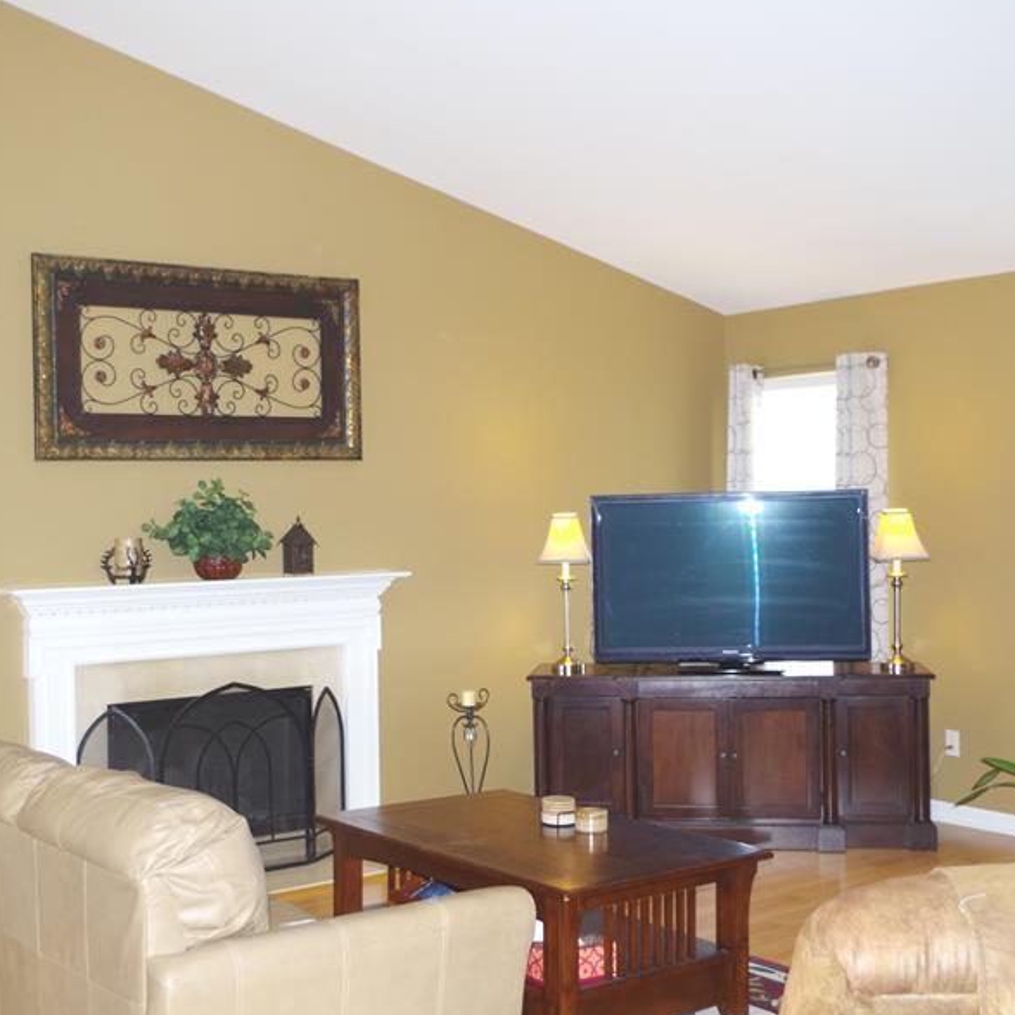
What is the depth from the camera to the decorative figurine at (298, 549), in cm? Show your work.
Edge pixels: (298, 516), (303, 575)
Actual size across the line of sight ≈ 24.4 cm
Size in pixels = sqrt((303 - 298)^2 + (575 - 516)^2) = 59 px
Focal length ≈ 1410 px
Depth = focal length * actual size / size in pixels = 1410 * 24.4 / 59 = 583.1 cm
